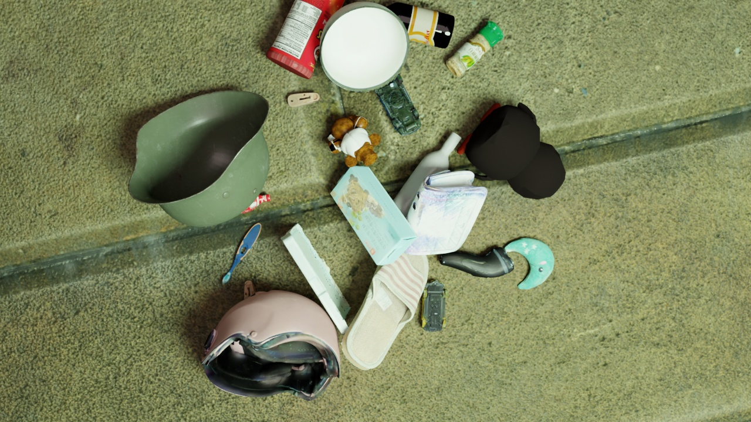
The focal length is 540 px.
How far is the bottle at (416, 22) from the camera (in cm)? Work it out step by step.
Edges: (386, 6), (454, 23)
True size ~ 12.5 cm
Size in the image = sqrt((454 - 386)**2 + (23 - 6)**2) = 70 px
Distance = focal length * true size / size in the image = 540 * 12.5 / 70 = 96.4 cm
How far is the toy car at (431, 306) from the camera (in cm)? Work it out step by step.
Edges: (434, 280), (432, 331)
True size ~ 10.0 cm
Size in the image = sqrt((434 - 432)**2 + (331 - 280)**2) = 51 px
Distance = focal length * true size / size in the image = 540 * 10.0 / 51 = 105.9 cm
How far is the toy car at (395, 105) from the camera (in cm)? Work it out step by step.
Edges: (387, 84), (413, 132)
True size ~ 10.1 cm
Size in the image = sqrt((413 - 387)**2 + (132 - 84)**2) = 55 px
Distance = focal length * true size / size in the image = 540 * 10.1 / 55 = 99.2 cm
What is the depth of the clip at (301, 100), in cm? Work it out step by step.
Edges: (287, 101), (320, 97)
True size ~ 6.1 cm
Size in the image = sqrt((320 - 287)**2 + (101 - 97)**2) = 33 px
Distance = focal length * true size / size in the image = 540 * 6.1 / 33 = 99.8 cm
